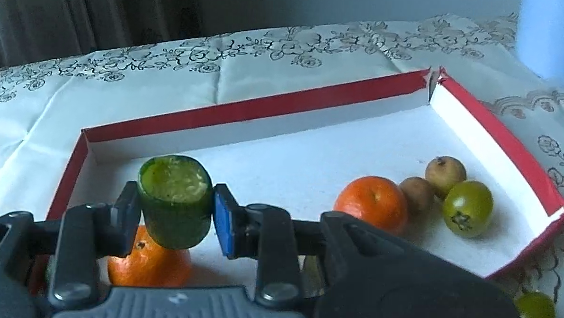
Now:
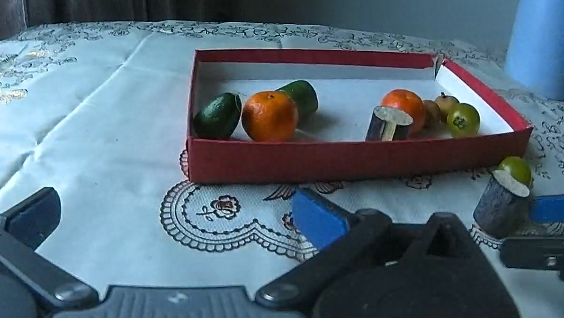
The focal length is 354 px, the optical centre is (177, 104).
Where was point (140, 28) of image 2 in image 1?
[62, 70]
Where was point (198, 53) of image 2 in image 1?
[83, 132]
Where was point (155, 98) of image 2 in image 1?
[38, 204]
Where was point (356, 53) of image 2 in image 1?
[310, 93]
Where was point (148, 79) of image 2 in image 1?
[40, 168]
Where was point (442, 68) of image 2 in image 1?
[437, 88]
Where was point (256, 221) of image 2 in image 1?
out of view
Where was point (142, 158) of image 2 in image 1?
hidden
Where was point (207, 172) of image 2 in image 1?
out of view
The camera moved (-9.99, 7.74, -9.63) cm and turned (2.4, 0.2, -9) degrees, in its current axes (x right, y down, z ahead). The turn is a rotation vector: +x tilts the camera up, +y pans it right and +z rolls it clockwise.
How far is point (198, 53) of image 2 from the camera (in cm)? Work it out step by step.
Match in image 1: (83, 132)
Lens distortion: small
Corrected for the turn = (83, 132) rotated by (-2.4, -0.2, 9) degrees = (77, 132)
Disparity in x = 77 - 198 = -121 px
Pixels from centre = 77 - 177 = -100 px
Depth = (focal length * move right - pixels from centre * move ahead) / disparity = (354 * (-9.99) - (-100) * (-9.63)) / (-121) = (-3536.46 - 963) / (-121) = -4499.46 / (-121) = 37.2 cm
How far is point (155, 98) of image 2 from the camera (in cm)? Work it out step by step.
Match in image 1: (38, 204)
Lens distortion: too large to triangulate
Estimated depth ~ 34.9 cm
